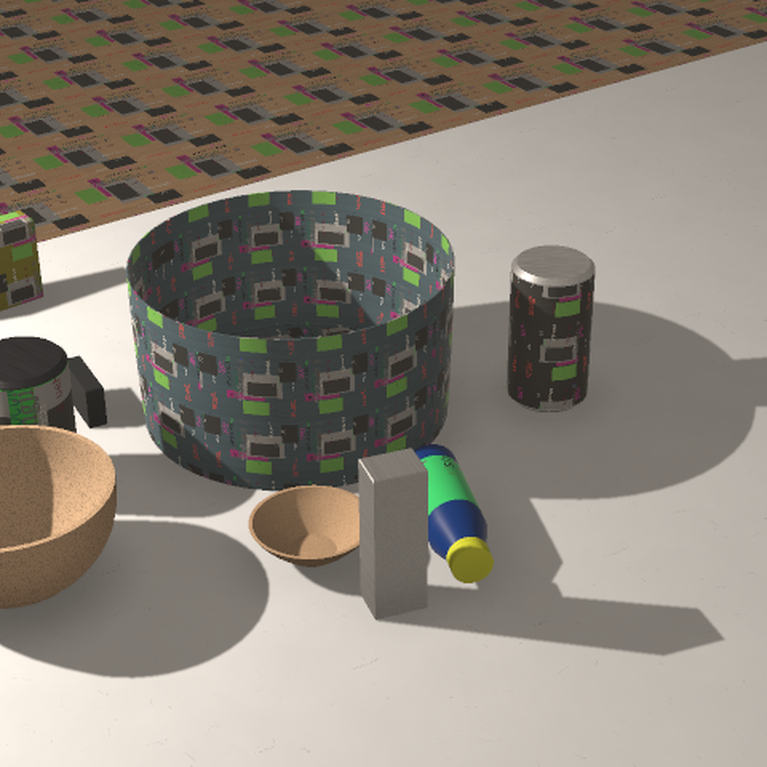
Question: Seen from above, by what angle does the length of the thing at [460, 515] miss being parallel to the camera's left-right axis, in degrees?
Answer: Approx. 77°.

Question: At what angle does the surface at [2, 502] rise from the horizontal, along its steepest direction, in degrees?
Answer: Approx. 53°.

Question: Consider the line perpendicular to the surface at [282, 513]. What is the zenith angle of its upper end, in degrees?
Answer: Approx. 46°.

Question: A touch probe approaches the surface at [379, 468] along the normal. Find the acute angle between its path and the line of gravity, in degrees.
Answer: Approx. 0°.

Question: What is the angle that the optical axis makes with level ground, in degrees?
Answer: Approx. 31°.

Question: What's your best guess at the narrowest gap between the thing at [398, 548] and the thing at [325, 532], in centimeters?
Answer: Approx. 1.6 cm.

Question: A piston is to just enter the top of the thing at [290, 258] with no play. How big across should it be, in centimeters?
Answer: Approx. 25.2 cm.

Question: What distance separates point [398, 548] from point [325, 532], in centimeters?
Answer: Approx. 11.6 cm.

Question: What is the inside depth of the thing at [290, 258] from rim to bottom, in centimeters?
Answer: Approx. 12.7 cm.

